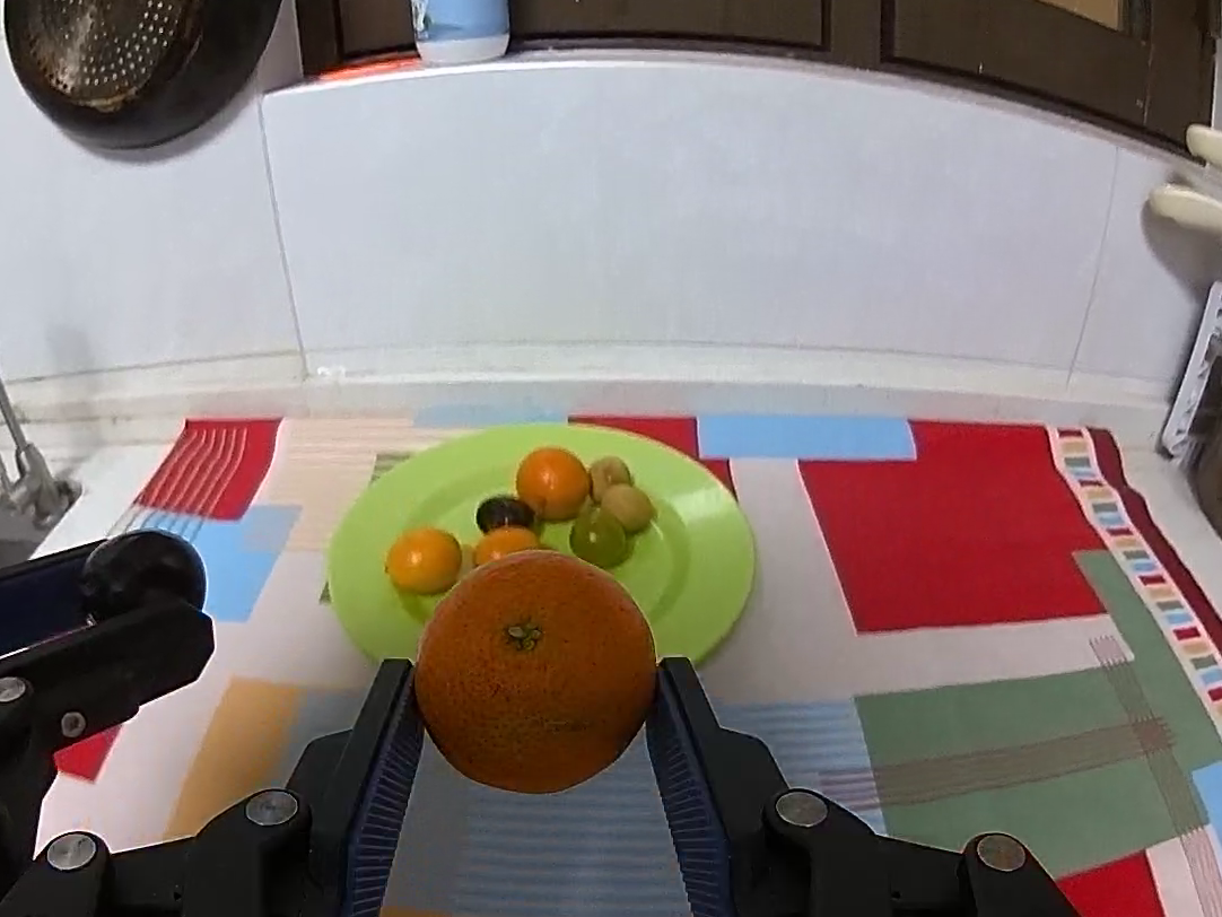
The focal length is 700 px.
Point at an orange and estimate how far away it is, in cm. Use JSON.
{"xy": [533, 683], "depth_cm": 9.8}
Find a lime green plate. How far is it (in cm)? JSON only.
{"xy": [690, 567], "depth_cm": 35.0}
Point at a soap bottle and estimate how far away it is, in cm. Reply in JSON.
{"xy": [457, 11], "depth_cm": 34.2}
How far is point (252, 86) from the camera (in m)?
0.363
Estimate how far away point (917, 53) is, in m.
0.366
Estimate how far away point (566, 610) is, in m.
0.103
